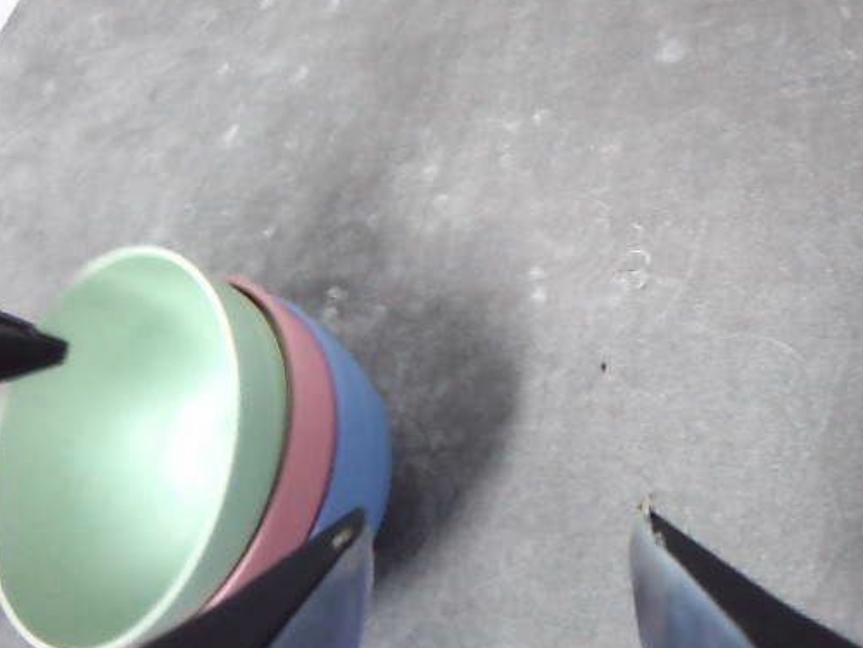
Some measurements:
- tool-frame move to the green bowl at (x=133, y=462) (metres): 0.16 left / 0.08 down / 0.18 forward
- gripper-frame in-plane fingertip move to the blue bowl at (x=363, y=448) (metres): 0.05 left / 0.05 down
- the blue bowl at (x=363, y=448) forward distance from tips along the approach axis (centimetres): 14
